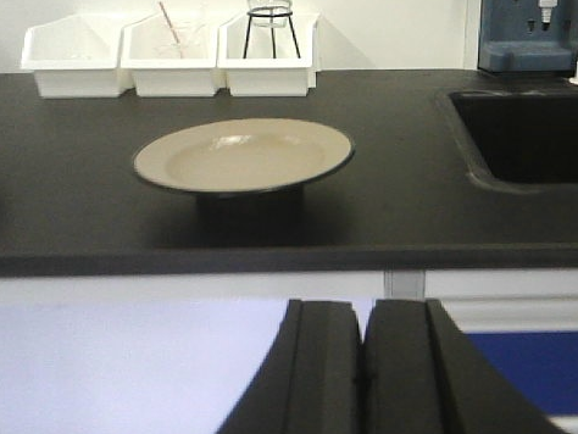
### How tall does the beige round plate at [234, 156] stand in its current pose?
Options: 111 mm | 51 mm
51 mm

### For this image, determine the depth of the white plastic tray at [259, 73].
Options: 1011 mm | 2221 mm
1011 mm

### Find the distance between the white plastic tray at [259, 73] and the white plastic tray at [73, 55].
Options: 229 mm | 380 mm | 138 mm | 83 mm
380 mm

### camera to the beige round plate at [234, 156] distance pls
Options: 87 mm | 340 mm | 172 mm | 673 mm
673 mm

